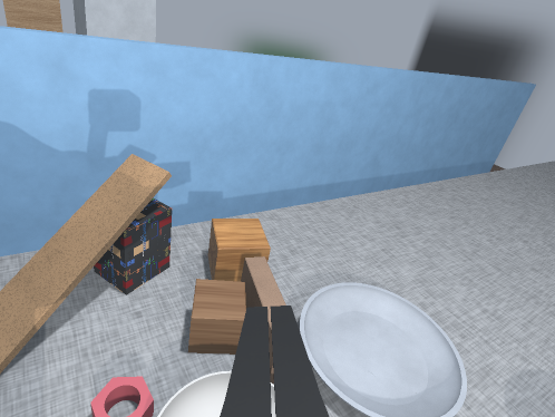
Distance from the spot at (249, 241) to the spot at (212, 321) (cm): 10.9 cm
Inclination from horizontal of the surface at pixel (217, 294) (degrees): 0 deg
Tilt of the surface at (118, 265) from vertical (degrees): 0 deg
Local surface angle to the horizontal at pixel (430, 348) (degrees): 28 deg
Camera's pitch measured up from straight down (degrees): 60 deg
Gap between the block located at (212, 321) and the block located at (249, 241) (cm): 3.6 cm
